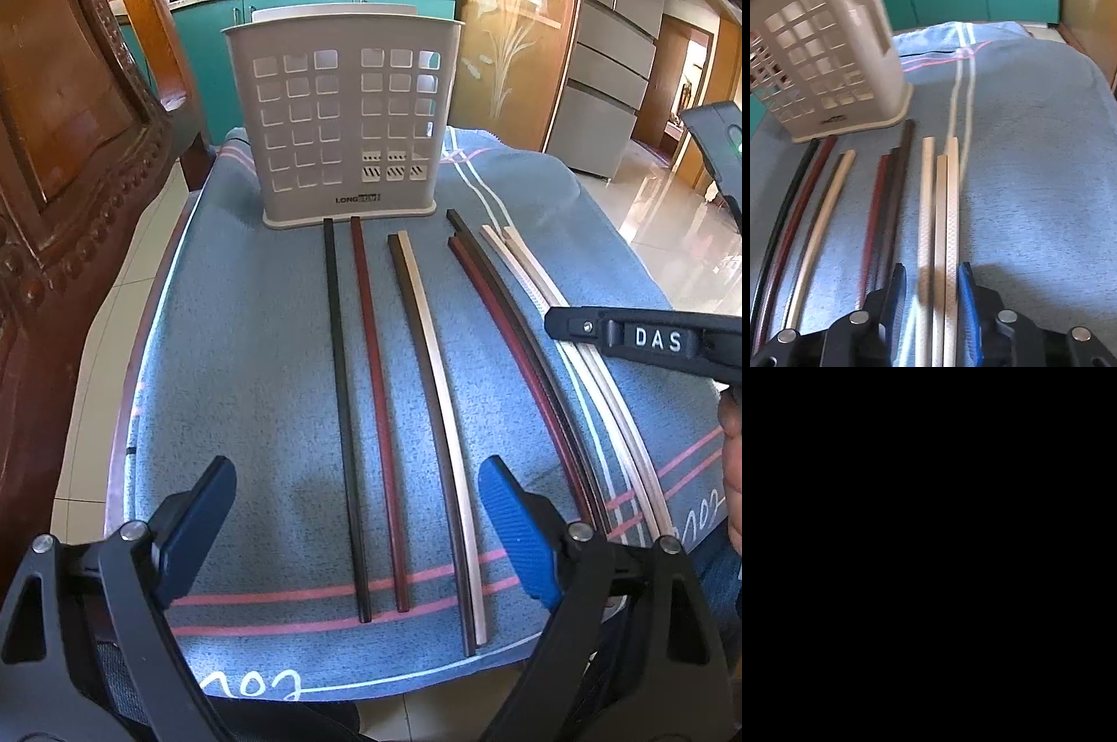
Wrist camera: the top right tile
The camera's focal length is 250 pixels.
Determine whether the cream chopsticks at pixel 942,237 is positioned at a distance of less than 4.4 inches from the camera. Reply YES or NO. NO.
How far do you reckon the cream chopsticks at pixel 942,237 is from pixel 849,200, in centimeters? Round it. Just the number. 8
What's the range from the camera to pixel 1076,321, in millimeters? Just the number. 97
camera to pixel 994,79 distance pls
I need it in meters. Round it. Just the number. 0.20
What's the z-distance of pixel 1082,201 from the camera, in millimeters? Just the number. 133
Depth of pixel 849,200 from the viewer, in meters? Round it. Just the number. 0.18
